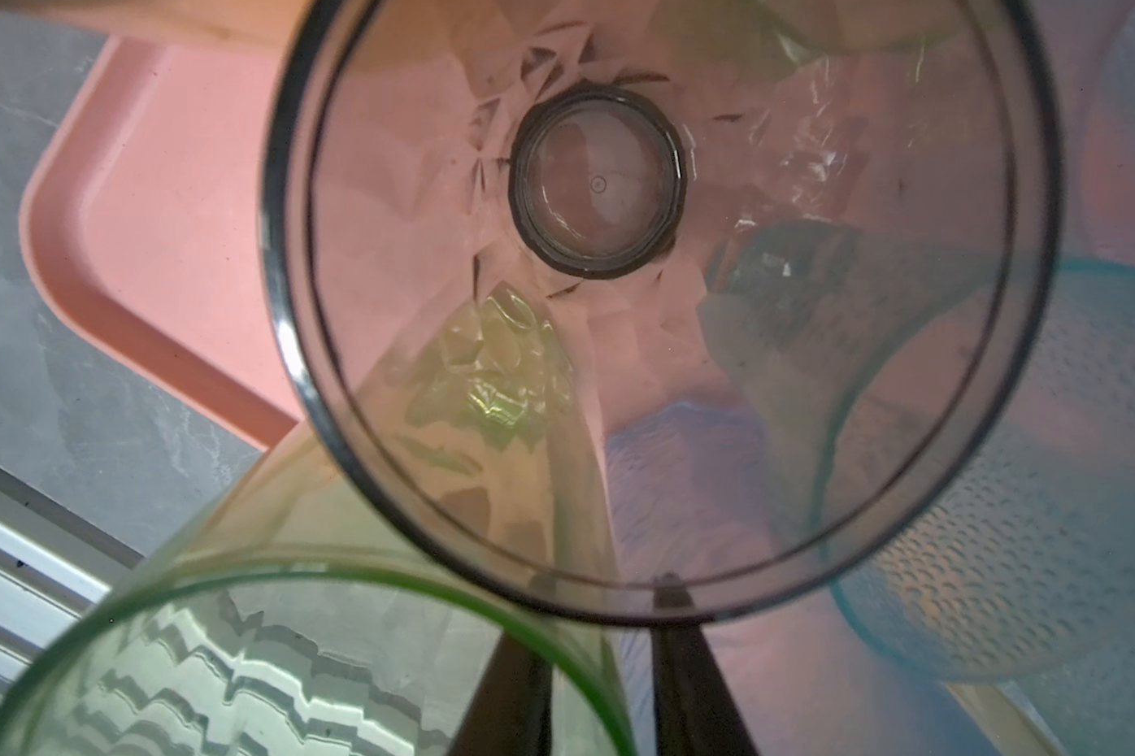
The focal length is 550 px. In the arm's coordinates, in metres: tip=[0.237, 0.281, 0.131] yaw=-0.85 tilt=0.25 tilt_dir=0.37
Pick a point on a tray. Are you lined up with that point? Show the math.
Tray: pixel (168, 231)
Going straight down, the gripper lands at: (589, 377)
Error right in the image ≈ -0.139 m
Error up in the image ≈ 0.051 m
Image right, in the arm's axes = (cos(yaw), sin(yaw)) = (cos(-0.85), sin(-0.85)) = (0.660, -0.751)
Image up, in the arm's axes = (-sin(yaw), cos(yaw)) = (0.751, 0.660)
Move = error right × image right + error up × image up = -0.139 × (0.660, -0.751) + 0.051 × (0.751, 0.660) = (-0.053, 0.138) m
Goal = tip + move = (0.237, 0.281) + (-0.053, 0.138) = (0.184, 0.419) m
Distance to move = √((-0.053)² + 0.138²) = 0.148 m
Lined up (within 0.02 m)? 0.148 ≥ 0.02, so no
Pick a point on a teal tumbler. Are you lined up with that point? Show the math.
Teal tumbler: pixel (1072, 519)
Going straight down, the gripper lands at: (589, 377)
Error right in the image ≈ 0.086 m
Error up in the image ≈ 0.011 m, after correcting for the viewing angle (in raw pixels, the point is below the landing spot)
Image right, in the arm's axes = (cos(yaw), sin(yaw)) = (cos(-0.85), sin(-0.85)) = (0.660, -0.751)
Image up, in the arm's axes = (-sin(yaw), cos(yaw)) = (0.751, 0.660)
Move = error right × image right + error up × image up = 0.086 × (0.660, -0.751) + 0.011 × (0.751, 0.660) = (0.065, -0.057) m
Goal = tip + move = (0.237, 0.281) + (0.065, -0.057) = (0.302, 0.224) m
Distance to move = √(0.065² + (-0.057)²) = 0.086 m
Lined up (within 0.02 m)? 0.086 ≥ 0.02, so no
